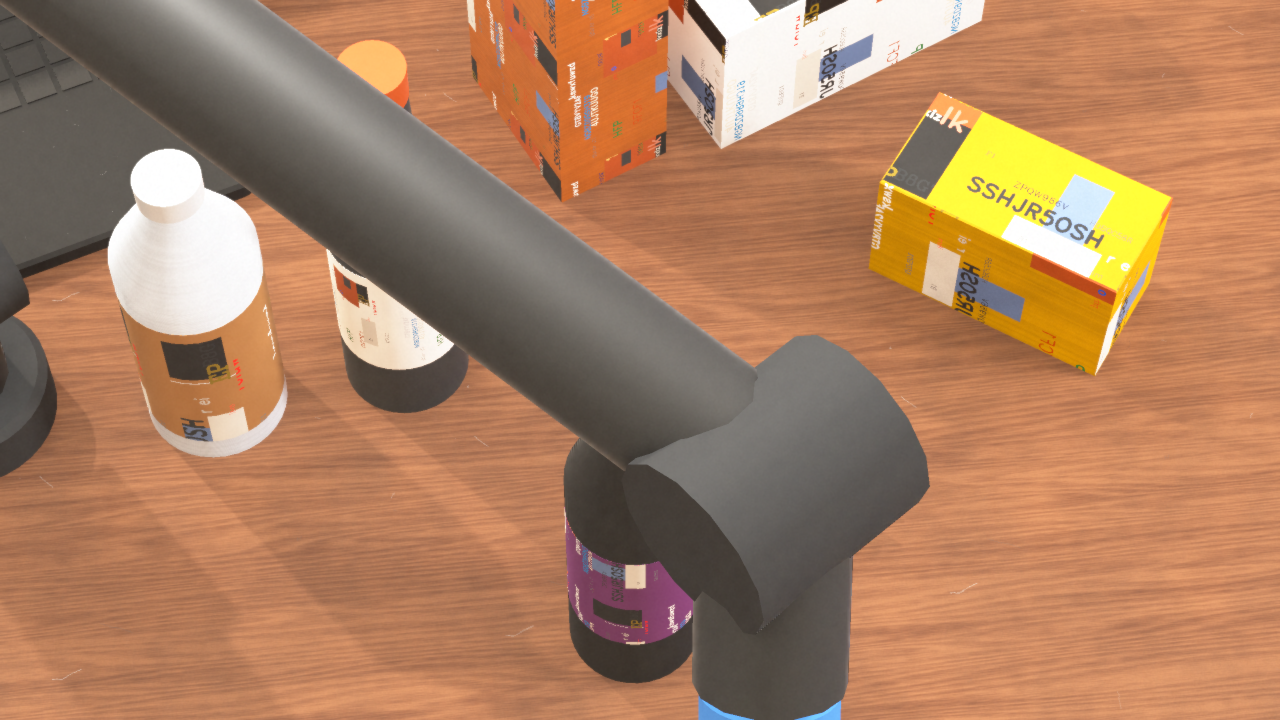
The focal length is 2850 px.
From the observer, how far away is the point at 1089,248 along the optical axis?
1.33 m

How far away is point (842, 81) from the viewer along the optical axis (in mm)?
1471

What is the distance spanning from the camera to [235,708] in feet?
4.24

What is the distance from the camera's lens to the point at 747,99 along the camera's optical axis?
1.43 m

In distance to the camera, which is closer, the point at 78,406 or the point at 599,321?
the point at 599,321

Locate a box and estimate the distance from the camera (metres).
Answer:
(1017,232), 1.339 metres

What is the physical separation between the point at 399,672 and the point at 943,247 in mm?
329

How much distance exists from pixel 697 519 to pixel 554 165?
58.9 cm

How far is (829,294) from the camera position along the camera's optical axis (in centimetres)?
141.1

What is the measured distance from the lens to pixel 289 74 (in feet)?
2.90

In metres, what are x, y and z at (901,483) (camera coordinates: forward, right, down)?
(0.871, 0.080, 0.038)

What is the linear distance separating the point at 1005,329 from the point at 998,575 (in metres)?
0.13

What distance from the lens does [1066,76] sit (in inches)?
58.37

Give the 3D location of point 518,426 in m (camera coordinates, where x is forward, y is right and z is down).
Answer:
(1.370, -0.058, 0.032)

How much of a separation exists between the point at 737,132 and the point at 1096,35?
0.664 ft

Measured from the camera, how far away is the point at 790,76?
56.65 inches

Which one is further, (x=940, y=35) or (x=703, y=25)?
(x=940, y=35)

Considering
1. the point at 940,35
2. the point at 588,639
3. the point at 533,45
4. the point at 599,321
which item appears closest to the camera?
the point at 599,321
